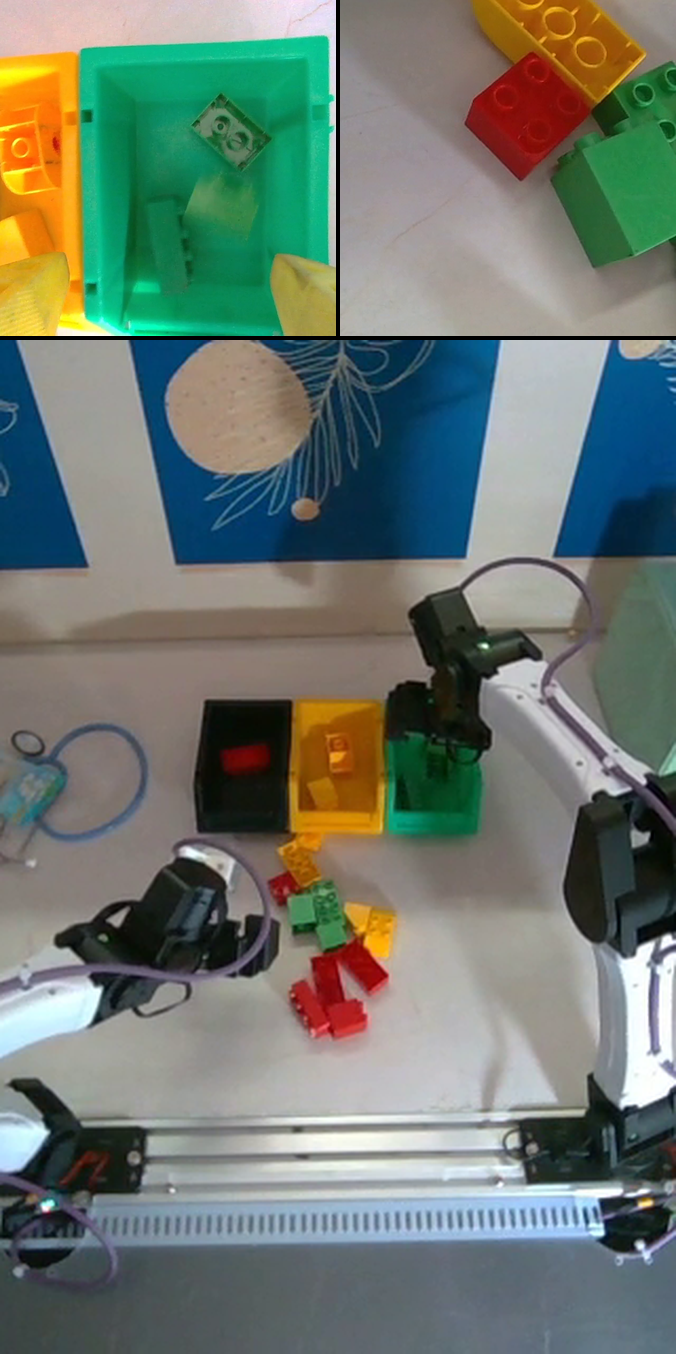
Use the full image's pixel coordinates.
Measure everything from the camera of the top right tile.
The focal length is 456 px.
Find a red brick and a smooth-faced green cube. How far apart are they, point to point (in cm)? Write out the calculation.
Red brick: pixel (526, 116), depth ≈ 15.9 cm
Smooth-faced green cube: pixel (625, 188), depth ≈ 14.8 cm
Difference across the image ≈ 4.1 cm
Depth difference = 15.9 - 14.8 = 1.1 cm
Straight-line distance = √(difference across the image² + depth difference²) = √(4.1² + 1.1²) = 4.2 cm
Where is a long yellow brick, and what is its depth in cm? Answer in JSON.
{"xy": [557, 23], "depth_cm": 17.2}
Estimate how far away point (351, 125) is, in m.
0.166
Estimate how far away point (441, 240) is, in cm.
16.3
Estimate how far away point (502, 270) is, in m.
0.166
